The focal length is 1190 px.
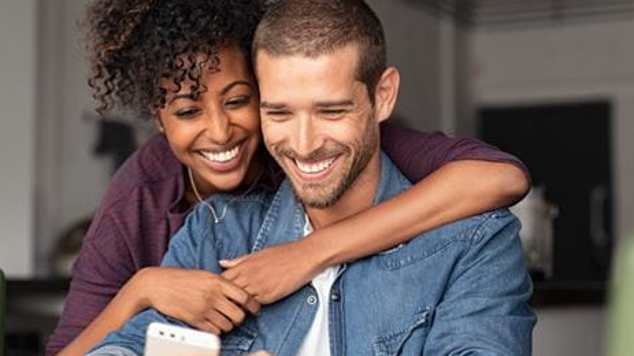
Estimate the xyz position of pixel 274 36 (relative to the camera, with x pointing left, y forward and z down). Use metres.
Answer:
(0.06, 1.67, -0.20)

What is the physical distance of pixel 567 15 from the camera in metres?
10.3

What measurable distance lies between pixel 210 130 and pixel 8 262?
12.3ft

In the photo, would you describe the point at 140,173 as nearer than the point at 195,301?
No

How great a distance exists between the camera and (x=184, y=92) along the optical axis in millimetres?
1959

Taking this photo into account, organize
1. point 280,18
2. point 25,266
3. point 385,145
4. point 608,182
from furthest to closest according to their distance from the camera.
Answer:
point 608,182
point 25,266
point 385,145
point 280,18

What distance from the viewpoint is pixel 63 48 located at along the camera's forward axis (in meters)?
5.97

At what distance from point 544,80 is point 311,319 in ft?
30.2

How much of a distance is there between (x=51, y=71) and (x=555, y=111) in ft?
19.4

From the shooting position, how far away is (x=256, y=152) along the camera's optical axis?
6.83 feet

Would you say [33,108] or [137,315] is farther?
[33,108]

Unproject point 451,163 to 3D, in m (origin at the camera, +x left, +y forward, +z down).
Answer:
(-0.20, 1.82, -0.02)

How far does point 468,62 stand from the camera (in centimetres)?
1091

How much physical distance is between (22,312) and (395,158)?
2649mm

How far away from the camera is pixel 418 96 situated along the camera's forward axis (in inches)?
389

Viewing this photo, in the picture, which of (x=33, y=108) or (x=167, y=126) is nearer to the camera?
(x=167, y=126)

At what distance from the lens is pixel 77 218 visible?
19.9 feet

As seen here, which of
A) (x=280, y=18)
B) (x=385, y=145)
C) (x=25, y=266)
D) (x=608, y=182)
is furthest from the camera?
(x=608, y=182)

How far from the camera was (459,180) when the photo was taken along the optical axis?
5.75ft

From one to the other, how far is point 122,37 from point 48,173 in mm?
4016

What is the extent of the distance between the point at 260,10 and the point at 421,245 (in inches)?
23.8

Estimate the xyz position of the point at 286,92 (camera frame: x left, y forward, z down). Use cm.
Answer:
(4, 163, -12)

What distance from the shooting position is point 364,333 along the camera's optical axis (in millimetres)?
1664
